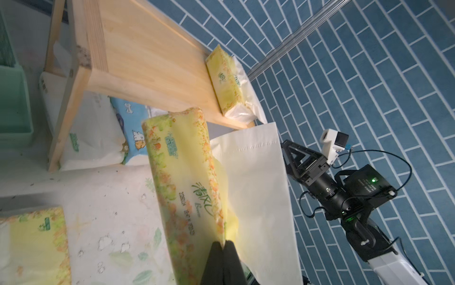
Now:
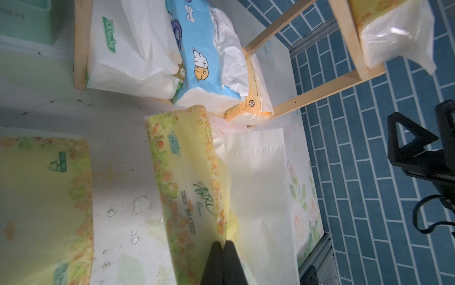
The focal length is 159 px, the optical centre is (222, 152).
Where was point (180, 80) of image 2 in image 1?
[125, 152]
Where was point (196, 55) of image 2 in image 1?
[135, 134]
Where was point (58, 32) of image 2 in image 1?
[35, 139]
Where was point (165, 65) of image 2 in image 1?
[112, 148]
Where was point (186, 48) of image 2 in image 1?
[127, 132]
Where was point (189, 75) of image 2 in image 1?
[131, 148]
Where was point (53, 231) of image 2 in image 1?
[45, 267]
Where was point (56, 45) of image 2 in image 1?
[33, 147]
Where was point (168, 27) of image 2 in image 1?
[114, 120]
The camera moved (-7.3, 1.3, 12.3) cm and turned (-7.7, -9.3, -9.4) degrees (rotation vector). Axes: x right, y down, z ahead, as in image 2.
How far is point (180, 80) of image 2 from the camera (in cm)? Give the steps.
Same point in image 1: (125, 152)
Lens distortion: small, but non-square pixels can throw off triangulation
Depth: about 18.9 cm
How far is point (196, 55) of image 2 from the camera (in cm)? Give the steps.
Same point in image 1: (135, 134)
Lens distortion: small, but non-square pixels can throw off triangulation
Depth: about 19.6 cm
